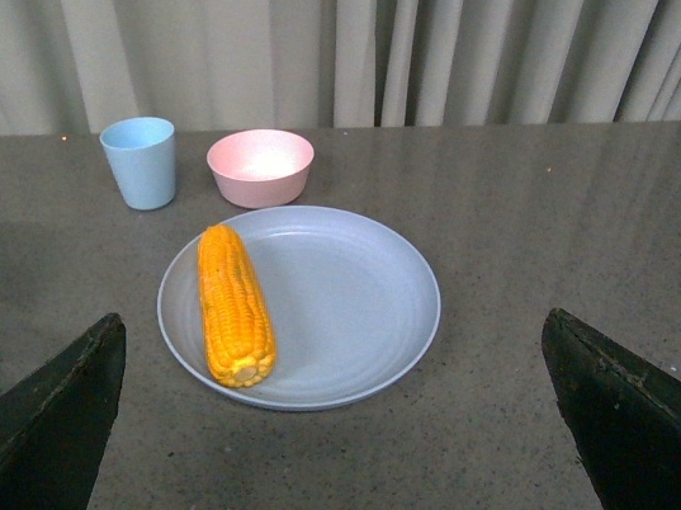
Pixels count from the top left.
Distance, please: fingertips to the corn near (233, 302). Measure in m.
about 0.268 m
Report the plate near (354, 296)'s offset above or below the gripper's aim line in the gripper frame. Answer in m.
down 0.204 m
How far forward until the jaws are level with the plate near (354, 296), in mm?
about 255 mm
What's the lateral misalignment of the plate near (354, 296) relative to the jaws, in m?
right 0.044 m
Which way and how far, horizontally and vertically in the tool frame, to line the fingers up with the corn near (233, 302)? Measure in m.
left 0.049 m / down 0.167 m
